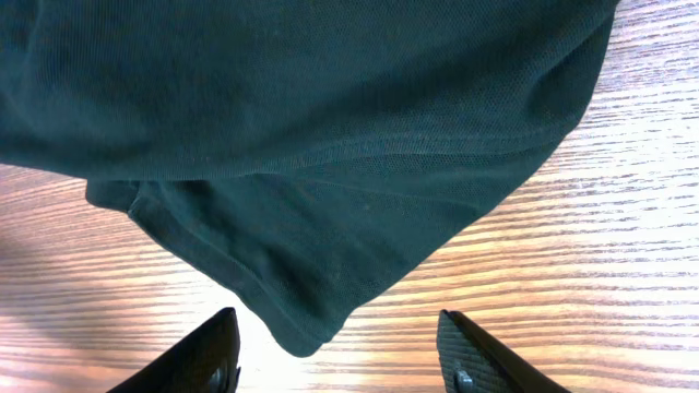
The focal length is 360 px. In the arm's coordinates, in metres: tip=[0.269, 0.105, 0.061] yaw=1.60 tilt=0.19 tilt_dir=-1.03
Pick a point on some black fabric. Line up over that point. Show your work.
Black fabric: pixel (304, 132)
Where the gripper would land: (373, 197)
Offset right in the picture ≈ -0.027 m
Offset up in the picture ≈ 0.031 m
Picture right, in the arm's axes = (cos(yaw), sin(yaw)) = (cos(1.60), sin(1.60)) = (-0.029, 1.000)
Picture up, in the arm's axes = (-sin(yaw), cos(yaw)) = (-1.000, -0.029)
Move = offset right * picture right + offset up * picture up = -0.027 * (-0.029, 1.000) + 0.031 * (-1.000, -0.029) = (-0.030, -0.028) m
Target = tip + move = (0.269, 0.105) + (-0.030, -0.028) = (0.239, 0.077) m
Length of the move = sqrt((-0.030)^2 + (-0.028)^2) = 0.041 m
Lined up already (within 0.02 m)? 0.041 >= 0.02, so no
